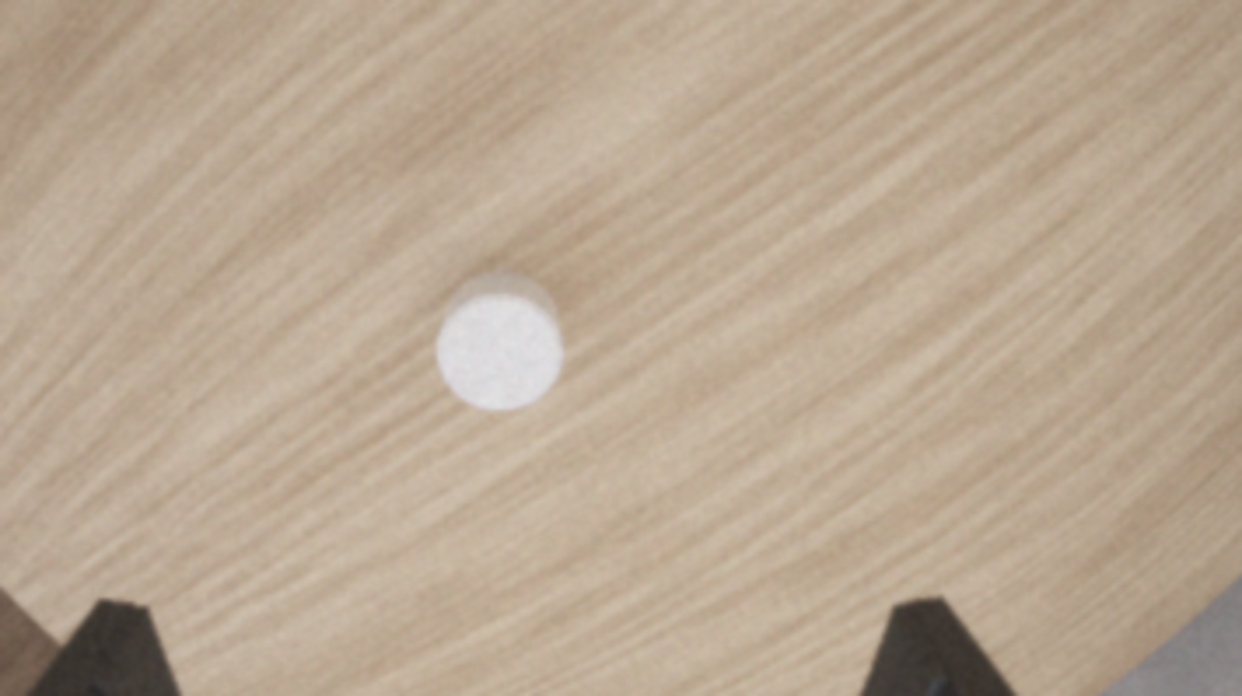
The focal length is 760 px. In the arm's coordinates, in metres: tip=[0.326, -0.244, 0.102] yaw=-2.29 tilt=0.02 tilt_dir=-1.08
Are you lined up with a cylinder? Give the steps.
Cylinder: at (502, 341)
Spot straight below the gripper: (517, 360)
Gap right in the picture ~ -0.005 m
Gap up in the picture ~ 0.005 m
Picture right, in the arm's axes = (cos(yaw), sin(yaw)) = (cos(-2.29), sin(-2.29)) = (-0.659, -0.752)
Picture up, in the arm's axes = (-sin(yaw), cos(yaw)) = (0.752, -0.659)
Move = gap right * picture right + gap up * picture up = -0.005 * (-0.659, -0.752) + 0.005 * (0.752, -0.659) = (0.007, 0.000) m
Target = tip + move = (0.326, -0.244) + (0.007, 0.000) = (0.333, -0.244) m
Distance to move = sqrt(0.007**2 + 0.000**2) = 0.007 m
Lined up (within 0.02 m)? 0.007 < 0.02, so yes
